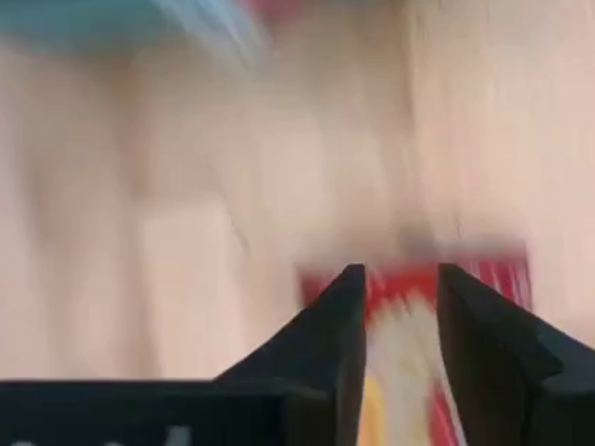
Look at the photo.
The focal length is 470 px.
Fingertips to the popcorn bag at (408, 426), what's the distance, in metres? 0.142
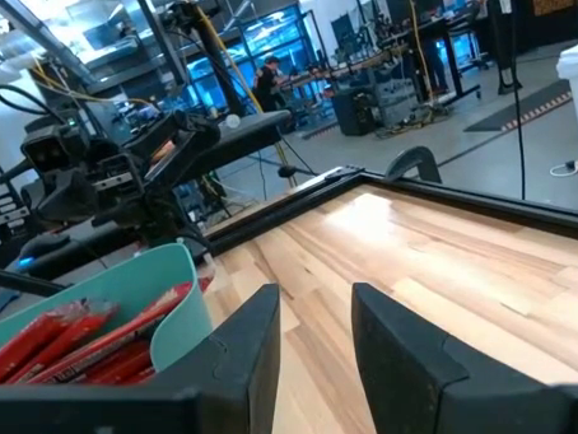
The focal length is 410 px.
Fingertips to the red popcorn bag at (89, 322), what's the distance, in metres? 0.299
